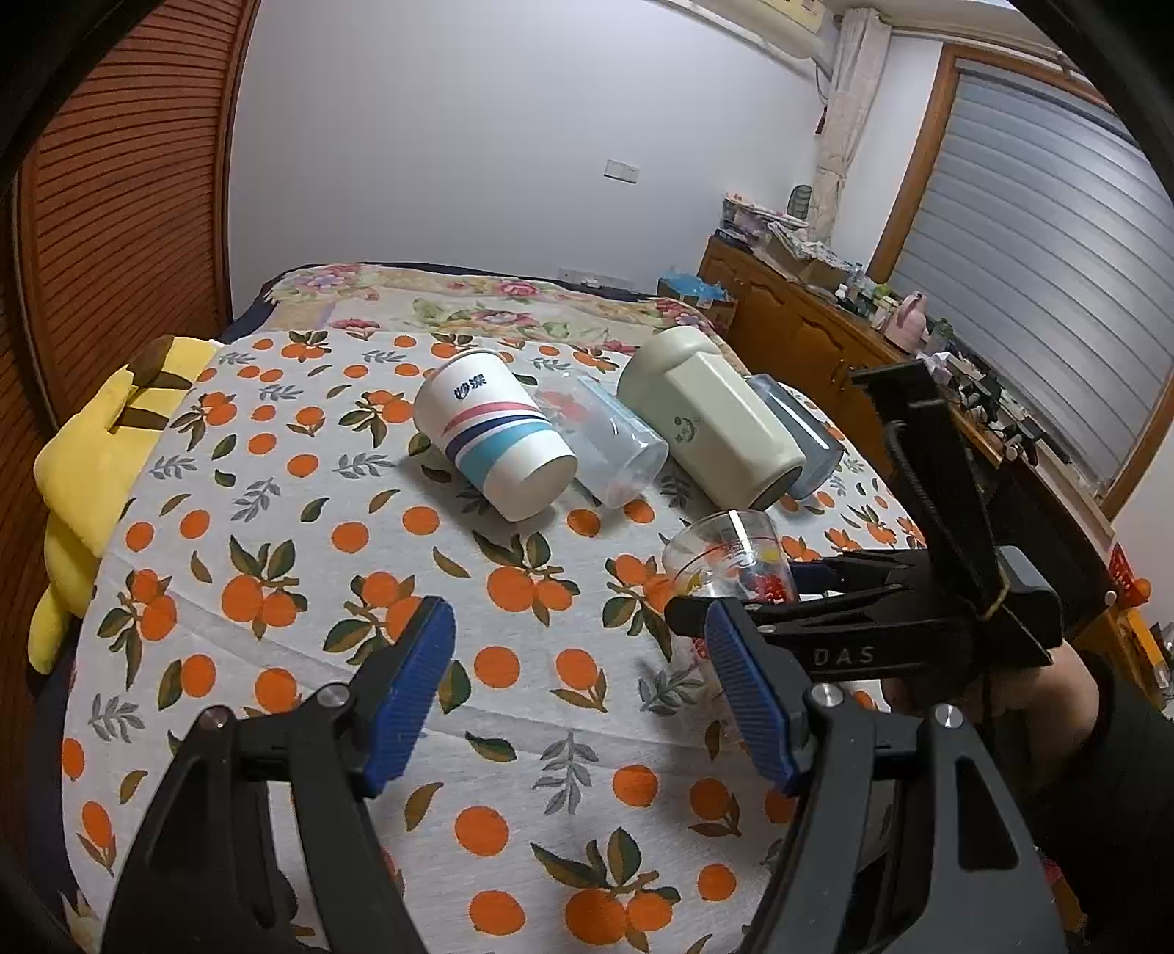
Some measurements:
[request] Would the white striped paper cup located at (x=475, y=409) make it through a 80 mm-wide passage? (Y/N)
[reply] Y
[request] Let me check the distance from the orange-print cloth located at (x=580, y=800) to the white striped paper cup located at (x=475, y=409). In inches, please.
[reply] 7.8 in
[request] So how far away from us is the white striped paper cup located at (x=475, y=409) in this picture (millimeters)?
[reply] 235 mm
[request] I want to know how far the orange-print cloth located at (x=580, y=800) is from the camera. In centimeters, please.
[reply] 15.4 cm
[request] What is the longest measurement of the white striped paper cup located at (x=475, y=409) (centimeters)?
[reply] 10.0 cm
